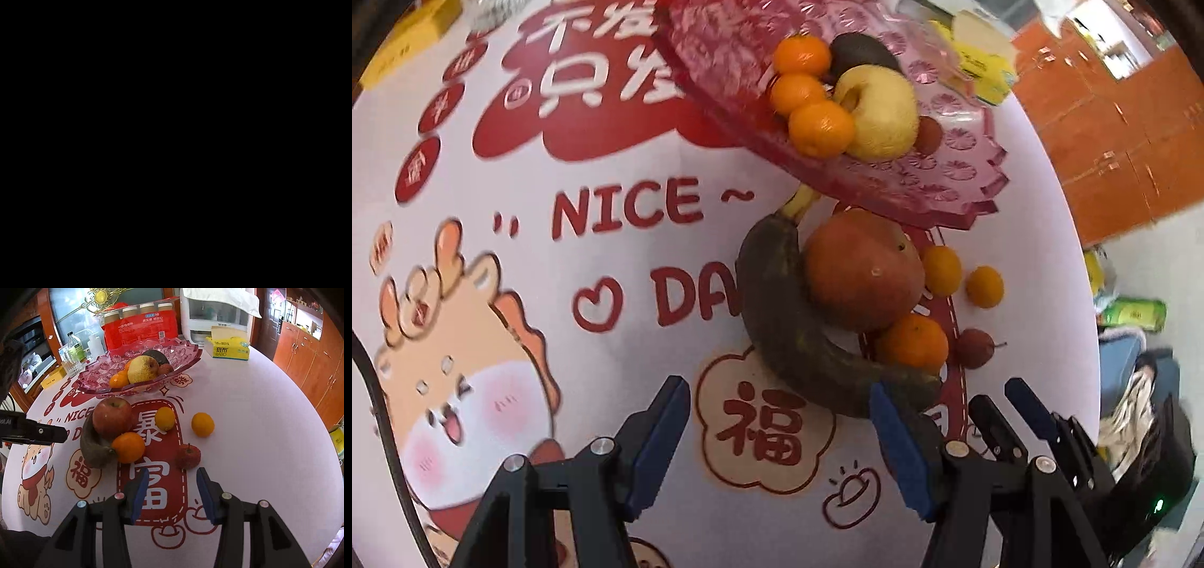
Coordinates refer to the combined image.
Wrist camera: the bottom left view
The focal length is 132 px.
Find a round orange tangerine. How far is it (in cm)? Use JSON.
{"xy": [128, 447], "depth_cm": 15.0}
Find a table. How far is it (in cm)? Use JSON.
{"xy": [257, 438], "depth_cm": 18.2}
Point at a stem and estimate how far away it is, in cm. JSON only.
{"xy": [188, 449], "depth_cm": 15.3}
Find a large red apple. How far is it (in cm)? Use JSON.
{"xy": [112, 417], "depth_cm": 16.2}
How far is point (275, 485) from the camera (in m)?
0.137
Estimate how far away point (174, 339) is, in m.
0.287
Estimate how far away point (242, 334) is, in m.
0.300
